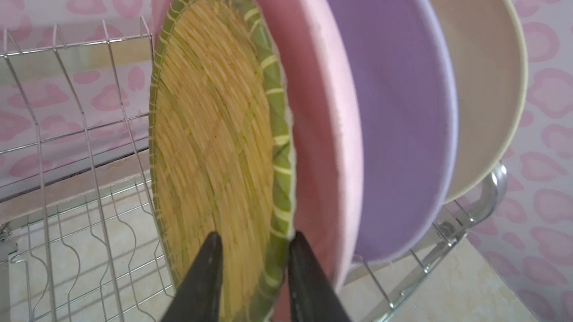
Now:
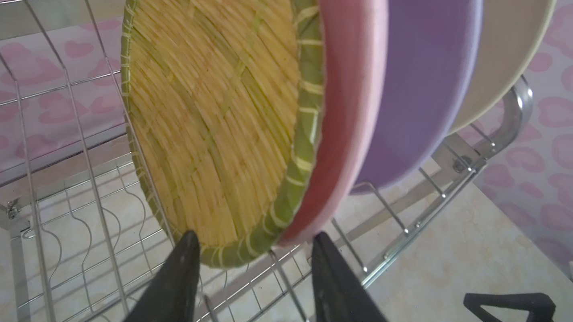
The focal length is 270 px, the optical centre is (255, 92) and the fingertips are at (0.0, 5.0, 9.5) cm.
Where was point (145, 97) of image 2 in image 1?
[167, 144]
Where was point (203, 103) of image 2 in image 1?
[210, 165]
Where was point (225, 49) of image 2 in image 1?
[229, 124]
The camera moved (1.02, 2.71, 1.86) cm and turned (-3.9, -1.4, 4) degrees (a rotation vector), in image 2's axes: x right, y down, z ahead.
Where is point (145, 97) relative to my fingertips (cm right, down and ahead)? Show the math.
Match in image 1: (167, 144)
Lens distortion: small, but non-square pixels can throw off triangulation
Estimated depth ~ 19.3 cm
Right of the camera = (x - centre x) * depth / focal length = (145 - 255) * 19.3 / 270 = -7.9 cm
Down from the camera = (y - centre y) * depth / focal length = (97 - 92) * 19.3 / 270 = 0.4 cm
Offset = (right, down, depth) - fingertips = (-7.9, 0.4, 19.3) - (0.0, 5.0, 9.5) = (-7.9, -4.6, 9.8) cm
Between the fingers? no
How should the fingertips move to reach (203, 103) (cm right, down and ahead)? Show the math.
Match in image 1: (210, 165)
Lens distortion: small, but non-square pixels can throw off triangulation
Estimated depth ~ 14.6 cm
Right of the camera = (x - centre x) * depth / focal length = (203 - 255) * 14.6 / 270 = -2.8 cm
Down from the camera = (y - centre y) * depth / focal length = (103 - 92) * 14.6 / 270 = 0.6 cm
Offset = (right, down, depth) - fingertips = (-2.8, 0.6, 14.6) - (0.0, 5.0, 9.5) = (-2.8, -4.4, 5.1) cm
Between the fingers? no
